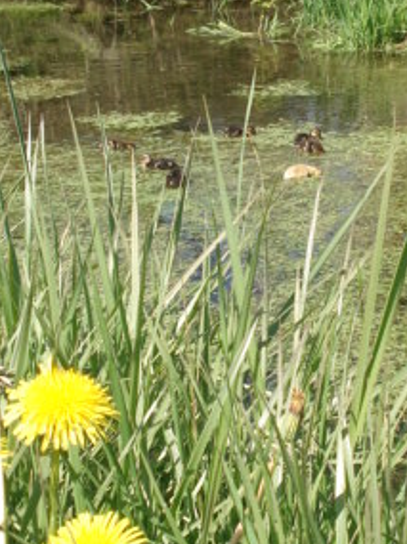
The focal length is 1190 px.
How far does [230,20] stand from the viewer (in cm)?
929

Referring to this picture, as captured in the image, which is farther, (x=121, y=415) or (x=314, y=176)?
(x=314, y=176)

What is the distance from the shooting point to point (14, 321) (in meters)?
1.67

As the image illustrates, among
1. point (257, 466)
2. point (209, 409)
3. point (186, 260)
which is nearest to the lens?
point (257, 466)

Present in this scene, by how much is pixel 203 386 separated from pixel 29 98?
5130 millimetres

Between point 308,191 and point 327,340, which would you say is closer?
point 327,340

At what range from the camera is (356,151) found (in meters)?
5.09

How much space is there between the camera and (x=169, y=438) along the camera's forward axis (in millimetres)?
1449

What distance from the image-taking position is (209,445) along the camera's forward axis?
58.4 inches

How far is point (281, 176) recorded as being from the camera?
459 centimetres

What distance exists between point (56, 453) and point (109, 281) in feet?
1.73

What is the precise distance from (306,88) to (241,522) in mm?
5726

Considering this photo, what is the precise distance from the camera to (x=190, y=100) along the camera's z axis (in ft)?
20.9

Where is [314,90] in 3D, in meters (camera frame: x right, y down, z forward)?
(0.61, -1.00, 6.51)

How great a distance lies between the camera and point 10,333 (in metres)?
1.64

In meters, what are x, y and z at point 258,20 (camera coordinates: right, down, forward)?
(0.43, -1.97, 9.22)

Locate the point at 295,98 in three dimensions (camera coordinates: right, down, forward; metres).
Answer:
(0.49, -0.93, 6.35)

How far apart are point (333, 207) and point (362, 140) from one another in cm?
117

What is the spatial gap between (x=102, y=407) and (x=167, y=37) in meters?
7.81

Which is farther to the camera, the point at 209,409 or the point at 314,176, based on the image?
the point at 314,176

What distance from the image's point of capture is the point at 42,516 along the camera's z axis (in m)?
1.14

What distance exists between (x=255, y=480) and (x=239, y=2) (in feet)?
30.9

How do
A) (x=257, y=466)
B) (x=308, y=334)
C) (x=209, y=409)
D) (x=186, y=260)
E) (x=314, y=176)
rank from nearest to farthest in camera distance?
(x=257, y=466)
(x=209, y=409)
(x=308, y=334)
(x=186, y=260)
(x=314, y=176)
